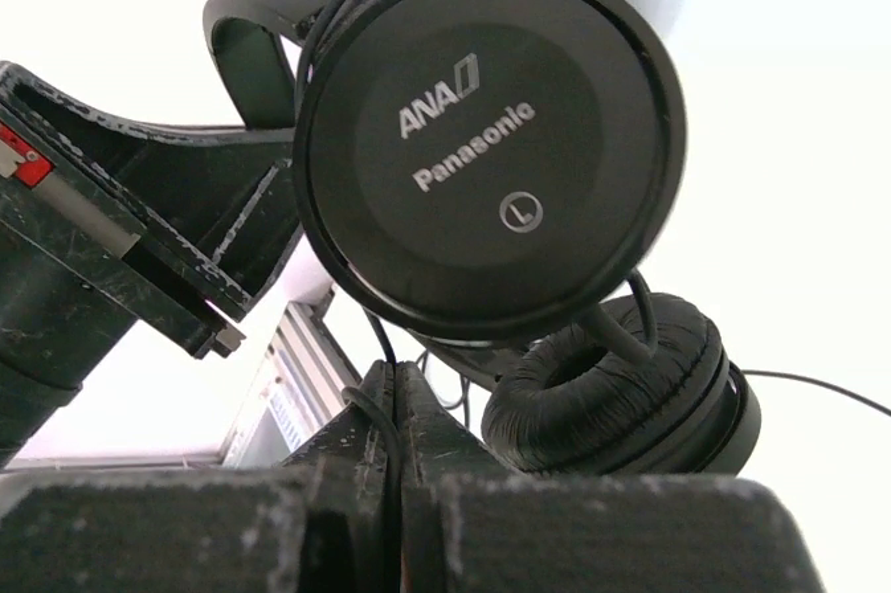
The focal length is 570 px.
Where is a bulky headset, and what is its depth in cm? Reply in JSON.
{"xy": [491, 122], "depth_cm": 9.5}
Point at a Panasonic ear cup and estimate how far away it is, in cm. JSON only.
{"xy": [588, 413], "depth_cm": 14.8}
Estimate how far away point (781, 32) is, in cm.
35.3
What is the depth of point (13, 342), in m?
0.16
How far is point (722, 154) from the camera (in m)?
0.37
